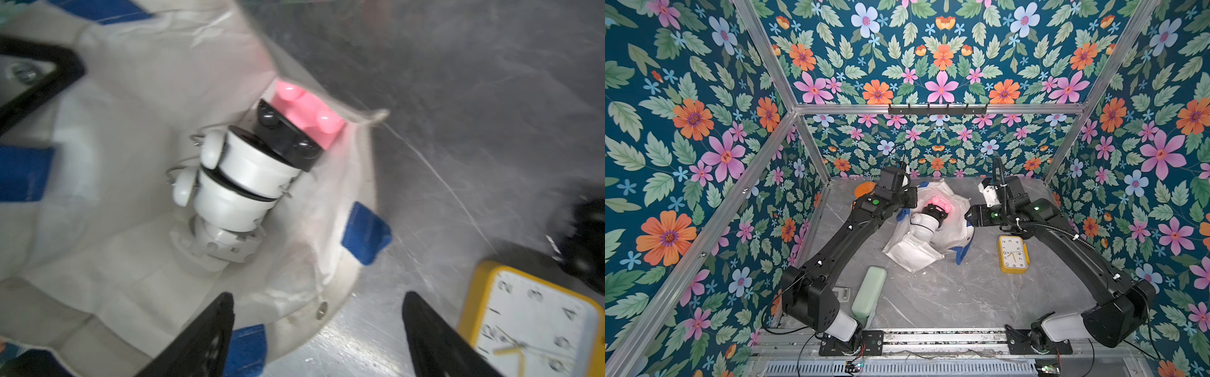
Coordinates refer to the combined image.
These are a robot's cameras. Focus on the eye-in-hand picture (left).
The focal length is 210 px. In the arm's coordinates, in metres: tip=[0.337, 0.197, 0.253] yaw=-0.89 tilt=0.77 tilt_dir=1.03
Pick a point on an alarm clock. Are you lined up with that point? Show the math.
Alarm clock: pixel (536, 322)
Where the gripper would land, going straight down: (364, 260)
Gap right in the image ≈ 0.171 m
Gap up in the image ≈ -0.049 m
Image right, in the arm's axes = (cos(yaw), sin(yaw)) = (cos(-0.89), sin(-0.89)) = (0.629, -0.777)
Image up, in the arm's axes = (-sin(yaw), cos(yaw)) = (0.777, 0.629)
Move = gap right · image right + gap up · image up = 0.171 · (0.629, -0.777) + (-0.049) · (0.777, 0.629) = (0.069, -0.164) m
New position = tip + move = (0.337, 0.197) + (0.069, -0.164) = (0.406, 0.033) m
Distance to move = √(0.069² + (-0.164)²) = 0.178 m
Lined up (within 0.02 m)? 0.178 ≥ 0.02, so no
